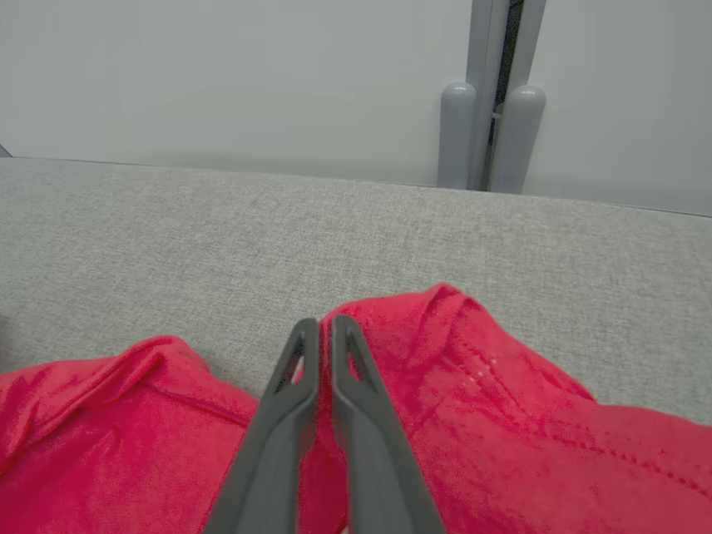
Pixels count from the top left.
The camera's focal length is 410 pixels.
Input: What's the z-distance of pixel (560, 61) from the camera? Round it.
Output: Maybe 17 inches.
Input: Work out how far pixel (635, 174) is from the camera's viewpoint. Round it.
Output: Somewhere near 20 inches.
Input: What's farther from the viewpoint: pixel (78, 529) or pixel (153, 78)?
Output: Pixel (153, 78) is the more distant one.
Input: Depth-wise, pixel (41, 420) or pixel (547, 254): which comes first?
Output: Should be pixel (41, 420).
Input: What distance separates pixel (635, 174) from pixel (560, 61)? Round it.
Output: Looks like 7 inches.
